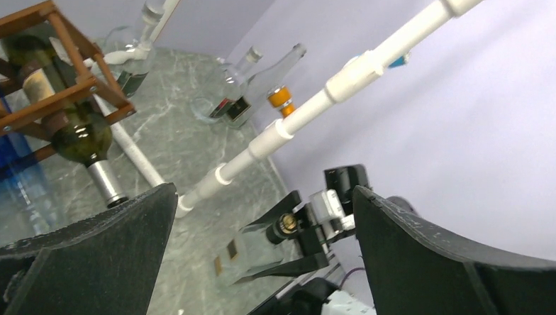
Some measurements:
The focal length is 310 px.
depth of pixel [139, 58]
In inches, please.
22.6
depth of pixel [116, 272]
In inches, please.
3.7
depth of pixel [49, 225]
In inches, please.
16.4
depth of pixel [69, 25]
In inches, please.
16.1
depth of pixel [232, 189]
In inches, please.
29.9
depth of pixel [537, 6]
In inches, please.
22.4
